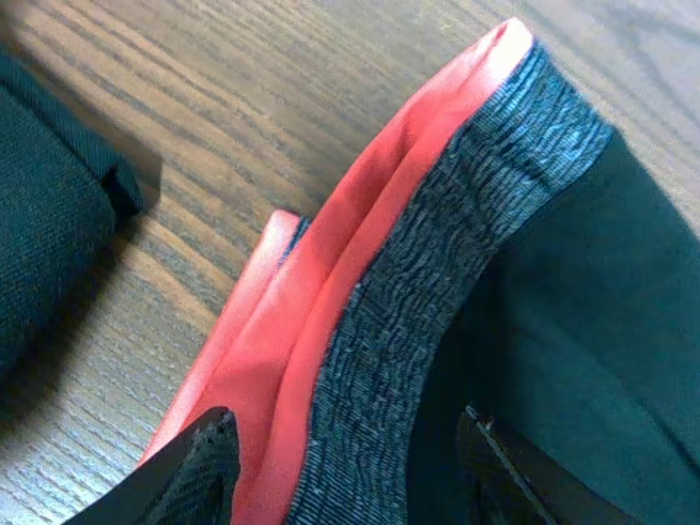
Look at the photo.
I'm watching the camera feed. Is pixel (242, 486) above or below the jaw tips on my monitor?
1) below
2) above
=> 1
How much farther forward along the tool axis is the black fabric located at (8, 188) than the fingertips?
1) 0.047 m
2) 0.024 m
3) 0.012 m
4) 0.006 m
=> 1
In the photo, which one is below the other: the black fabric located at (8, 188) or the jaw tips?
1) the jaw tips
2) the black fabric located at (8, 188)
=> 1
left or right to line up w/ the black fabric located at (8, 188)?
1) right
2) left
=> 2
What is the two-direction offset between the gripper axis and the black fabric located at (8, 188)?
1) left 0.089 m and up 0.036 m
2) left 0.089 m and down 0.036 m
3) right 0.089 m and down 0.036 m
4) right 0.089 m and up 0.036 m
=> 1
